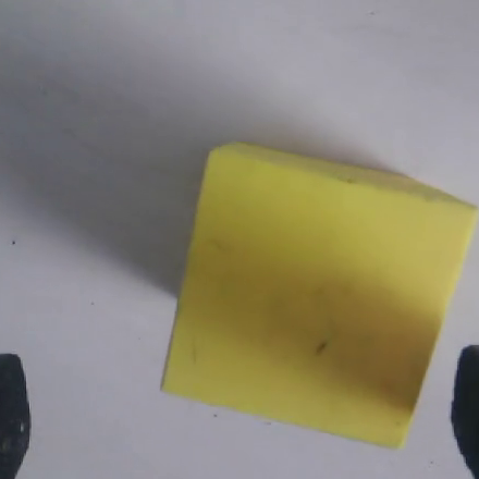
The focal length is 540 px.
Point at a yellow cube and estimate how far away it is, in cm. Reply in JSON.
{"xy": [321, 272], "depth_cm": 12.0}
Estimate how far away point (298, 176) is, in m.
0.117
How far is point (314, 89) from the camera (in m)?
0.174
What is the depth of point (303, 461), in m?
0.201
